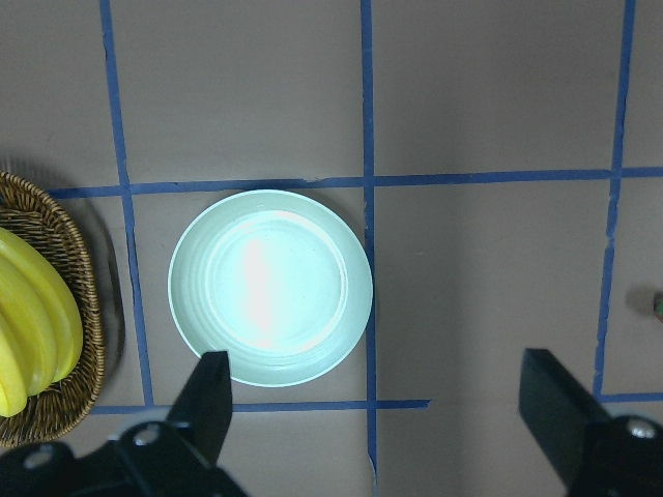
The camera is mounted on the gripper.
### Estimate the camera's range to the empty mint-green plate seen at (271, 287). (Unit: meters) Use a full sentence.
The range from the camera to the empty mint-green plate seen at (271, 287) is 0.488 meters.

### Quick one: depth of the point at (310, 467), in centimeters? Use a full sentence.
Looking through the camera, the point at (310, 467) is about 53.7 centimeters away.

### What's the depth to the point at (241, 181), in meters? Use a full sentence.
Seen from the camera, the point at (241, 181) lies at a depth of 0.473 meters.

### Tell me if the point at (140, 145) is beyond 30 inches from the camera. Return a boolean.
false

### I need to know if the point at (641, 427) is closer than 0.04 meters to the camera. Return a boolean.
false

